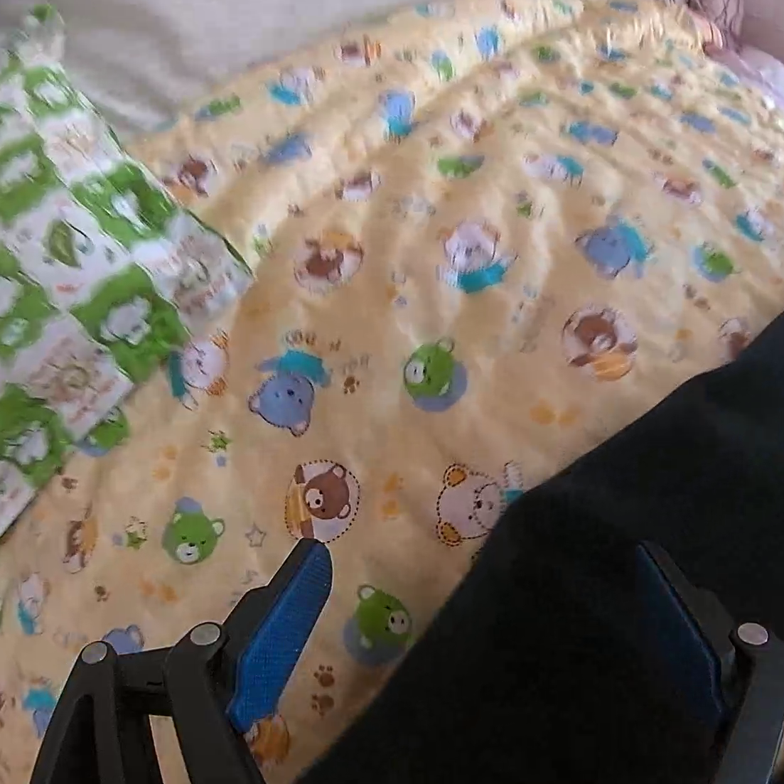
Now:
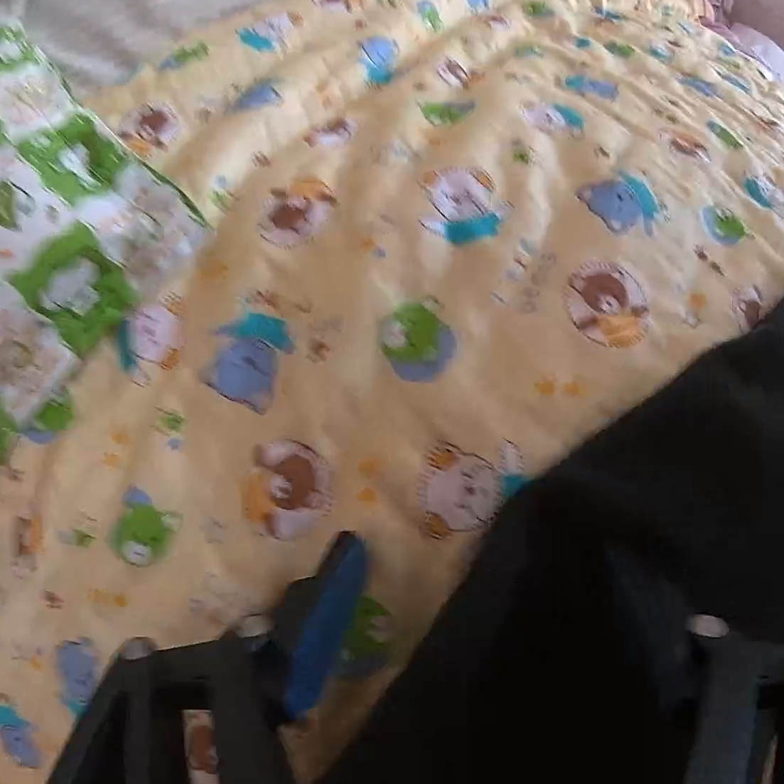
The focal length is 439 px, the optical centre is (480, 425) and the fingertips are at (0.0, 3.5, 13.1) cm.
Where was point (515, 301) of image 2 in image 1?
[518, 341]
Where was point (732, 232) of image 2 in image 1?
[720, 268]
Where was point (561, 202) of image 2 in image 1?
[560, 250]
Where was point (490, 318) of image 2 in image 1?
[496, 357]
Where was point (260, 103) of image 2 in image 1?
[291, 156]
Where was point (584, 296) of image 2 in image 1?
[579, 335]
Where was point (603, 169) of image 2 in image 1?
[598, 217]
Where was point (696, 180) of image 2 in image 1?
[687, 221]
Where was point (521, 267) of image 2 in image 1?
[523, 311]
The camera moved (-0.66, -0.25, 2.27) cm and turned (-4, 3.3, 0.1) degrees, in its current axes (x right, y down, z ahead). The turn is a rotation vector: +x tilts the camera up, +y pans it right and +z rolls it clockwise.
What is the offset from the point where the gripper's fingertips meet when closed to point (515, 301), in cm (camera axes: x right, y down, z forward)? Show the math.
In image 1: (518, 341)
Lens distortion: small
Corrected for the turn = (518, 341) rotated by (4, -3.3, -0.1) degrees = (493, 309)
Shift in x = 493 - 515 = -22 px
Pixels from centre = 493 - 480 = 13 px
Depth = (focal length * move right - pixels from centre * move ahead) / shift = (439 * (-0.66) - 13 * 2.27) / (-22) = (-289.74 - 29.51) / (-22) = -319.25 / (-22) = 14.5 cm
Right of the camera = (x - centre x) * depth / focal length = (515 - 480) * 14.5 / 439 = 1.2 cm
Down from the camera = (y - centre y) * depth / focal length = (301 - 425) * 14.5 / 439 = -4.1 cm
Offset = (right, down, depth) - fingertips = (1.2, -4.1, 14.5) - (0.0, 3.5, 13.1) = (1.2, -7.6, 1.4) cm
If I closed now, would that point be between the fingertips? no
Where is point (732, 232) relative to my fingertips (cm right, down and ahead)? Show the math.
In image 1: (720, 268)
Lens distortion: too large to triangulate
Estimated depth ~ 16.0 cm
Right of the camera ~ 11.4 cm
Down from the camera ~ -8.7 cm
Offset = (right, down, depth) - fingertips = (11.4, -8.7, 16.0) - (0.0, 3.5, 13.1) = (11.4, -12.2, 2.9) cm
If I closed now, would that point be between the fingertips? no
